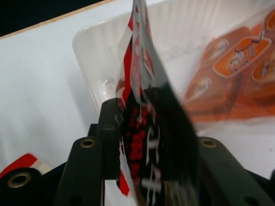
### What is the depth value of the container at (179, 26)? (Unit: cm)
Around 26cm

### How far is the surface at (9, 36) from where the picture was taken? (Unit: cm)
Around 33cm

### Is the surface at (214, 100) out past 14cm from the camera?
Yes

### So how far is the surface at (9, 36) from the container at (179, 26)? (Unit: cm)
Around 30cm

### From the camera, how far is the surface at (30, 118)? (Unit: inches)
Around 10in

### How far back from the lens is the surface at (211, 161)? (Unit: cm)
Around 6cm

